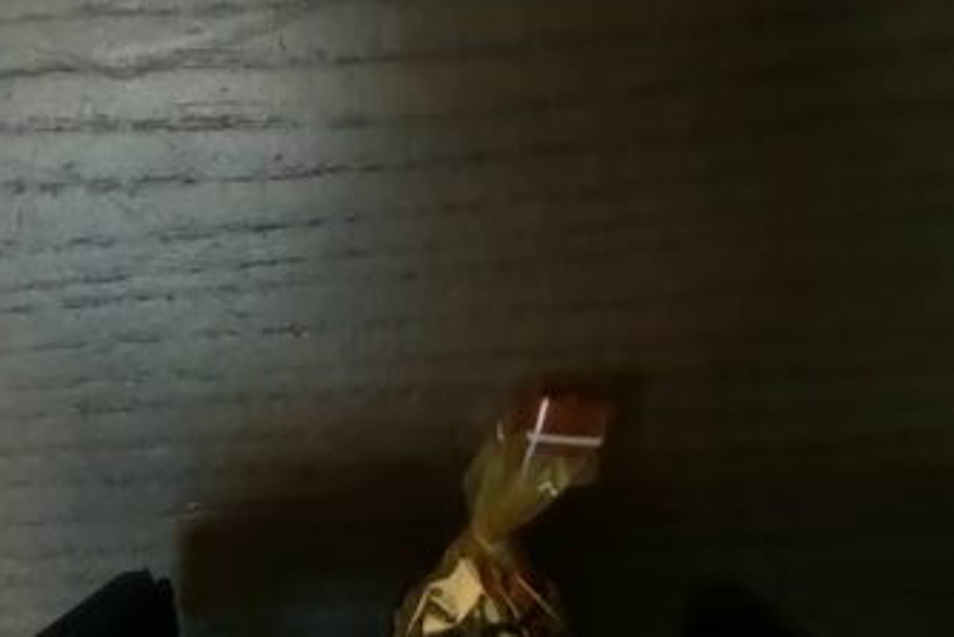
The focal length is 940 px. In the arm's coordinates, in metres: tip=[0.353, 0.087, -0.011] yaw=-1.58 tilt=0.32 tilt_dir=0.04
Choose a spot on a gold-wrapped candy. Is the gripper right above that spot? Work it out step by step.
Gold-wrapped candy: at (481, 632)
Spot straight below the gripper: (443, 581)
Error right in the picture ≈ 0.004 m
Error up in the picture ≈ -0.001 m
Picture right, in the arm's axes = (cos(yaw), sin(yaw)) = (cos(-1.58), sin(-1.58)) = (-0.009, -1.000)
Picture up, in the arm's axes = (-sin(yaw), cos(yaw)) = (1.000, -0.009)
Move = error right × picture right + error up × picture up = 0.004 × (-0.009, -1.000) + (-0.001) × (1.000, -0.009) = (-0.001, -0.004) m
New position = tip + move = (0.353, 0.087) + (-0.001, -0.004) = (0.352, 0.083) m
Length of the move = √((-0.001)² + (-0.004)²) = 0.004 m
Lined up (within 0.02 m)? 0.004 < 0.02, so yes
